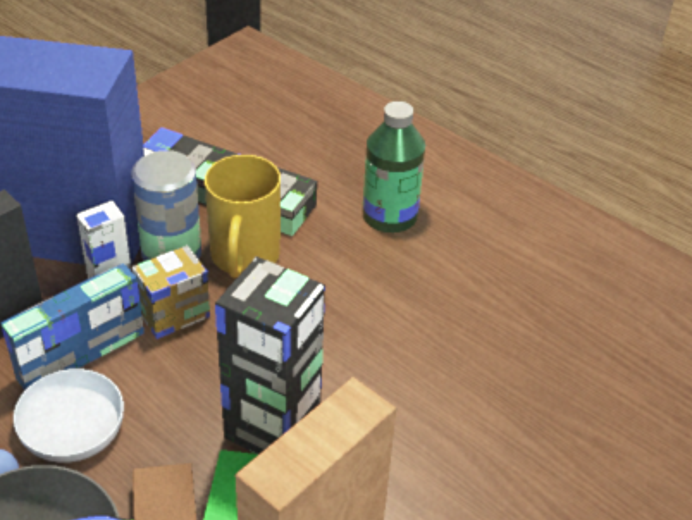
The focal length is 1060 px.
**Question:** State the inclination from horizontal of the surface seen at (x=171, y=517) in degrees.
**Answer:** around 0 deg

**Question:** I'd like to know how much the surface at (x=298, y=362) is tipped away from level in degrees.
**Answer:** around 90 deg

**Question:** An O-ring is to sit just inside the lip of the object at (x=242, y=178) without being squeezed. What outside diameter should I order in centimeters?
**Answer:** around 8 cm

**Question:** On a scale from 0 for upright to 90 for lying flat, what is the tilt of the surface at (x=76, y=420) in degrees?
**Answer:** around 90 deg

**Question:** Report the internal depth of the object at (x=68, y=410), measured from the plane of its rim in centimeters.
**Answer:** around 2 cm

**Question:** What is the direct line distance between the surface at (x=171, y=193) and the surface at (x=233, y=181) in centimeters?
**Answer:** around 10 cm

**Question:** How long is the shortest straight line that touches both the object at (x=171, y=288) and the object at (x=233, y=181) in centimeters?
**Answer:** around 3 cm

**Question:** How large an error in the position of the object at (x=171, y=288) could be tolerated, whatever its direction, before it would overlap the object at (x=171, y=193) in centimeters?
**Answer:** around 3 cm

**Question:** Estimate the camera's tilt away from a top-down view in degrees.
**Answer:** around 46 deg

